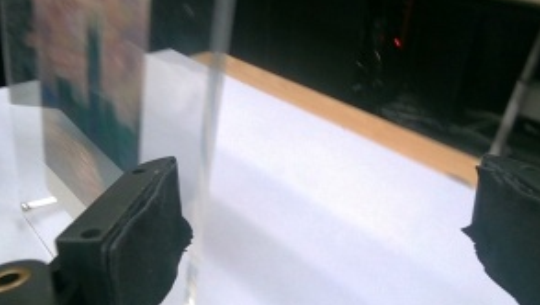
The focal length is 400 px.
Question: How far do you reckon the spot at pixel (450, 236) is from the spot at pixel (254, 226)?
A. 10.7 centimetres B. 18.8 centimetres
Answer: B

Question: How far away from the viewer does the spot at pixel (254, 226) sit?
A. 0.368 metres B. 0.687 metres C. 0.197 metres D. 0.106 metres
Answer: A

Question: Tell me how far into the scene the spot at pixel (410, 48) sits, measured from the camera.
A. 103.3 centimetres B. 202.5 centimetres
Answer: B

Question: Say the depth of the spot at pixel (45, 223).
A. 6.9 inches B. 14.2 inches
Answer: B

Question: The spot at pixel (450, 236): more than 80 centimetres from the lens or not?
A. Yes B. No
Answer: B

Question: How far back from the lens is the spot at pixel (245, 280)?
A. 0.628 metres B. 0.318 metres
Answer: B

